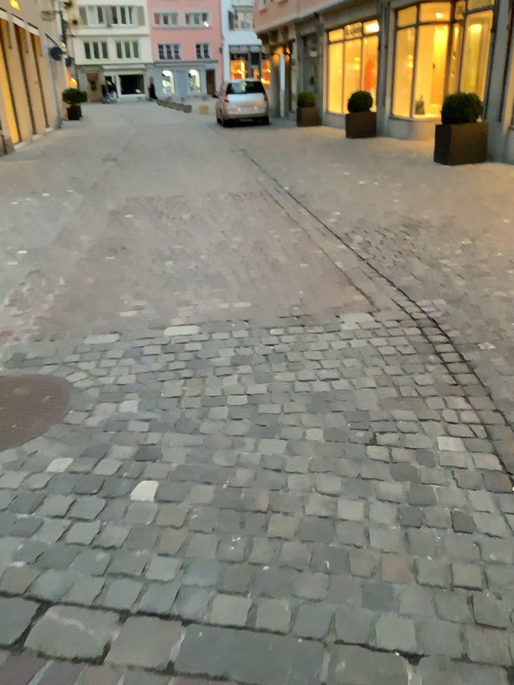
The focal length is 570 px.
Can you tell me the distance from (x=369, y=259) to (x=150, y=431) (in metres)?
2.84

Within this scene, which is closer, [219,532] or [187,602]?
[187,602]

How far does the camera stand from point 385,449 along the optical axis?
223 centimetres

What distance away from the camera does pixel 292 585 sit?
162 centimetres

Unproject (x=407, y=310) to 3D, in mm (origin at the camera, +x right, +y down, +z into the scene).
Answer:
(975, -159, 3670)

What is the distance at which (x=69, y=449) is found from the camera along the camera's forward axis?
7.55 feet

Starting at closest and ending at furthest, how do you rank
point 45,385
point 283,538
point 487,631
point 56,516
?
point 487,631, point 283,538, point 56,516, point 45,385

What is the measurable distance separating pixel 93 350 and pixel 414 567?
2182 millimetres

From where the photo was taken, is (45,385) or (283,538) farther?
(45,385)

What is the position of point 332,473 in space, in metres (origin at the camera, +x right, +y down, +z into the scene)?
(0.28, 0.51, 2.10)

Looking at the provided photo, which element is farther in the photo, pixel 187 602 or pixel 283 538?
pixel 283 538

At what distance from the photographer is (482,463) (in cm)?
213

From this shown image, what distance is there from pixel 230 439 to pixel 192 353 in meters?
0.90

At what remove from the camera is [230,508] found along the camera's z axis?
193cm

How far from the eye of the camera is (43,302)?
13.5 ft

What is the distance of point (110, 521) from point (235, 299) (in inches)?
89.1

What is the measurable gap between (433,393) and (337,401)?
1.51ft

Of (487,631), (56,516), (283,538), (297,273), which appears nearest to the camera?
(487,631)

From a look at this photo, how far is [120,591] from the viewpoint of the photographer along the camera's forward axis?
161 centimetres

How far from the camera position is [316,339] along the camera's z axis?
3.24 meters

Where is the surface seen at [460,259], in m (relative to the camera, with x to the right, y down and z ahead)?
(1.62, -0.60, 4.51)

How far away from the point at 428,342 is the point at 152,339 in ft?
5.17

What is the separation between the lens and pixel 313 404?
258 centimetres
